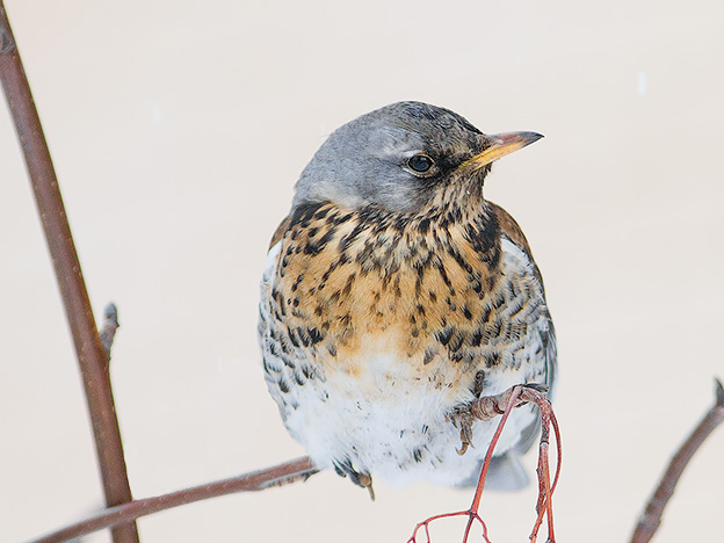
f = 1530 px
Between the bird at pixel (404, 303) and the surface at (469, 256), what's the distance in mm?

22 millimetres

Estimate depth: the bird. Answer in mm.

403 millimetres

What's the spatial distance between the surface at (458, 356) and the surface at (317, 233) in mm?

51 millimetres

